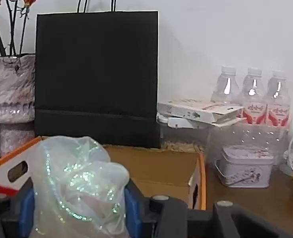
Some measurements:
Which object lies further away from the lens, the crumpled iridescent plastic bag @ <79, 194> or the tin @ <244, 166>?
tin

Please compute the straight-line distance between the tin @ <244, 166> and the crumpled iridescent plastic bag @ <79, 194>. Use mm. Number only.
497

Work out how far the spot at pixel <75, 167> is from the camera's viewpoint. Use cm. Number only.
12.4

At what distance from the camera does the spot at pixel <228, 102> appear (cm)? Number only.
63.5

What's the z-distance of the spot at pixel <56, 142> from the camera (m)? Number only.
0.132

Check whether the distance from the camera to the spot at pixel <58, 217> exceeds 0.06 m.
yep

